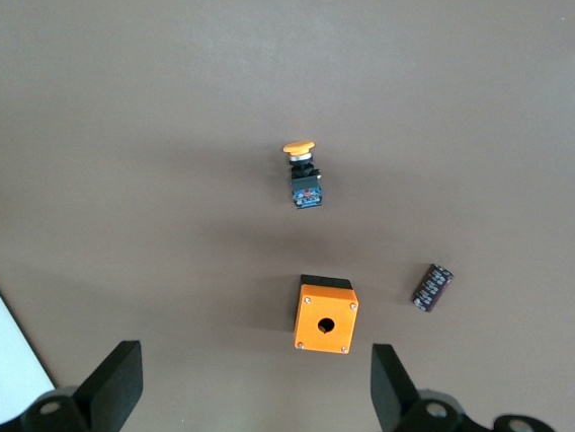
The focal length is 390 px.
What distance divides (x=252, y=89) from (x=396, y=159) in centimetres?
20.3

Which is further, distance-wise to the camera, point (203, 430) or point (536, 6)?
point (203, 430)

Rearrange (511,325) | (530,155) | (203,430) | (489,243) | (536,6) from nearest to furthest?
(536,6), (530,155), (489,243), (511,325), (203,430)

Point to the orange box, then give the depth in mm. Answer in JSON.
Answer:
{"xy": [327, 316], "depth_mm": 502}

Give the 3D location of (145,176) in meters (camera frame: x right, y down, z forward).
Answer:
(-0.185, -0.051, 0.507)

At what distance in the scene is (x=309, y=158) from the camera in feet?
1.57

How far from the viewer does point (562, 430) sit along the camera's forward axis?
632 millimetres

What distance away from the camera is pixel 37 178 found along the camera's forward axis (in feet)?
1.66

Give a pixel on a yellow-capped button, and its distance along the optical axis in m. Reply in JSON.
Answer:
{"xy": [304, 178], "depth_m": 0.485}

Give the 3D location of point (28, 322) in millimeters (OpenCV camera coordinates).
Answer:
(-375, 155, 562)

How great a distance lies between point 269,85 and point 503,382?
56.4 centimetres

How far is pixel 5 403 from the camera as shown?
49.6 cm

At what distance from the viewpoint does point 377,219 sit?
1.732 ft

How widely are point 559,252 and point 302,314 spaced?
1.220 feet

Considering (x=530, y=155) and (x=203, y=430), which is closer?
(x=530, y=155)

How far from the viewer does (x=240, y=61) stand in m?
0.47

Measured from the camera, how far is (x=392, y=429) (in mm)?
112

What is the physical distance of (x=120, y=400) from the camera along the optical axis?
0.13 metres

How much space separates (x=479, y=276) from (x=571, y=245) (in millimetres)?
132
